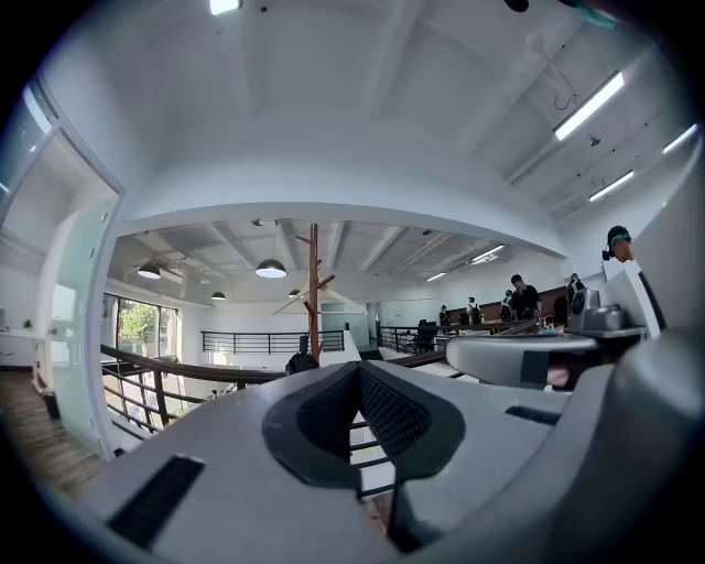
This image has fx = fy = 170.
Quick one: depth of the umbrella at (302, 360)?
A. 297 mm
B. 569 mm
B. 569 mm
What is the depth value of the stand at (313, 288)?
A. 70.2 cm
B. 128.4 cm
A. 70.2 cm
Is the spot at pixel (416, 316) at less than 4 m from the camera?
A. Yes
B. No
B. No
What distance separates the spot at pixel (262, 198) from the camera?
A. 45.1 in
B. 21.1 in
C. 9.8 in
A. 45.1 in
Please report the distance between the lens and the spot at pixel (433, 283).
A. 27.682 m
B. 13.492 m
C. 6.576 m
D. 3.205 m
C. 6.576 m
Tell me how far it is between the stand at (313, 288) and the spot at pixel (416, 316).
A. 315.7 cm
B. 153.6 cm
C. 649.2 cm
C. 649.2 cm
